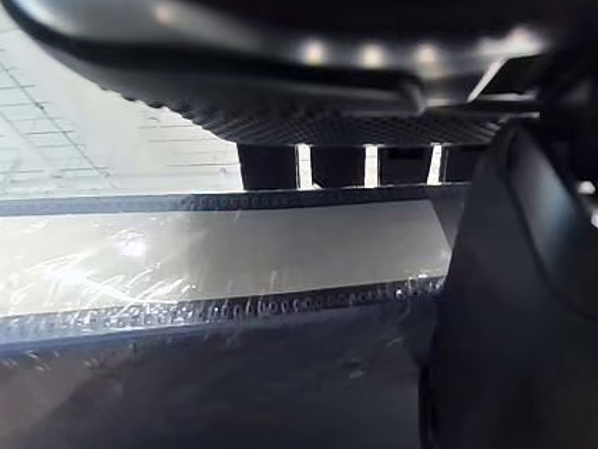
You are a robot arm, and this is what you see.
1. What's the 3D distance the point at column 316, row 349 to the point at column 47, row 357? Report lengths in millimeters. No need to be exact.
52
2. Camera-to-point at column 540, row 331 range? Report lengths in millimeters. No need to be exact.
44
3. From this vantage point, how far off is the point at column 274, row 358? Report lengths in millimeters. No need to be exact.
83
